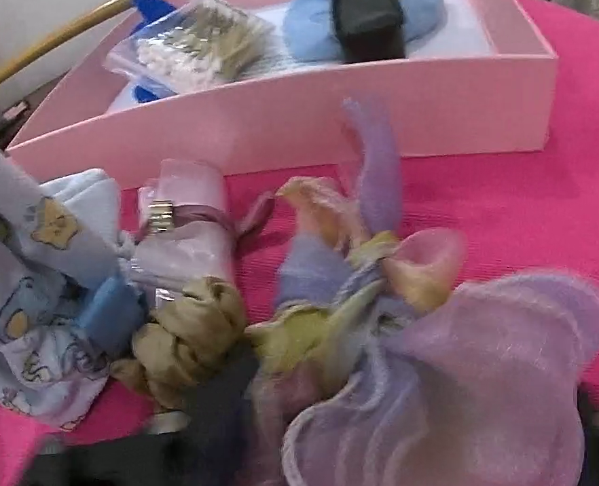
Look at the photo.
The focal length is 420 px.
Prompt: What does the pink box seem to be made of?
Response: Cardboard

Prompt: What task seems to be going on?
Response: Sorting hair accessories and fabric items

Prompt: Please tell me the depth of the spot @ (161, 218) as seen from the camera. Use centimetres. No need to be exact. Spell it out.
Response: Fourteen centimetres

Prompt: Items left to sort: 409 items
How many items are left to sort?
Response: There are 409 items left to sort.

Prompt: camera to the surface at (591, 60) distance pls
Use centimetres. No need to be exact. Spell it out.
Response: Twenty centimetres

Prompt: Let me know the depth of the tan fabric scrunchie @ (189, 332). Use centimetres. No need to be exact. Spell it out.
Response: Eleven centimetres

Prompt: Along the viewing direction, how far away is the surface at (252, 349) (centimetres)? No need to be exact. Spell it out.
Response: Ten centimetres

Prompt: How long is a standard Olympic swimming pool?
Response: A standard Olympic swimming pool is 50 metres long.

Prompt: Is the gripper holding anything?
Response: It's hard to tell, as the dark shapes at the bottom edge are blurry and close to the fabric items.

